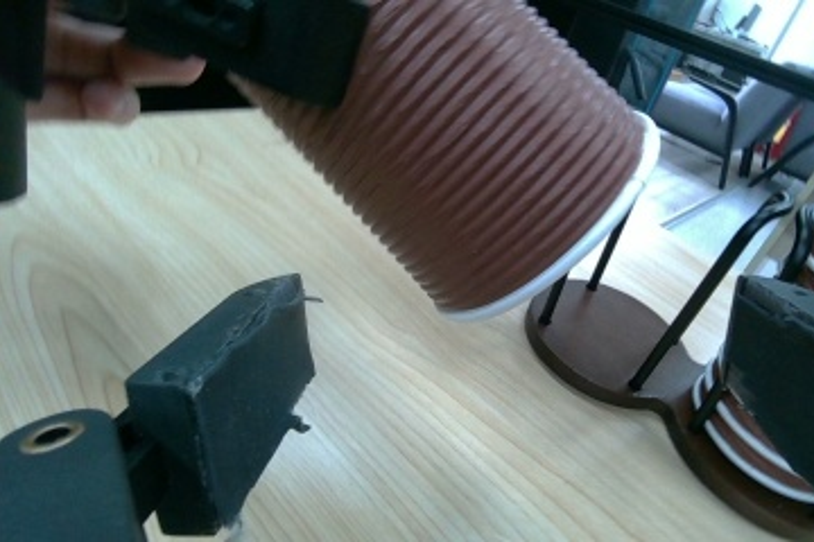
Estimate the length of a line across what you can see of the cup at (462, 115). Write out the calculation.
True size ~ 6.8 cm
Opposite edges: (357, 212), (554, 32)
Apparent size = sqrt((554 - 357)**2 + (212 - 32)**2) = 267 px
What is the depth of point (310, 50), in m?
0.096
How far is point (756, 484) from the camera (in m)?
0.240
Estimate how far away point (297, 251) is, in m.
0.312
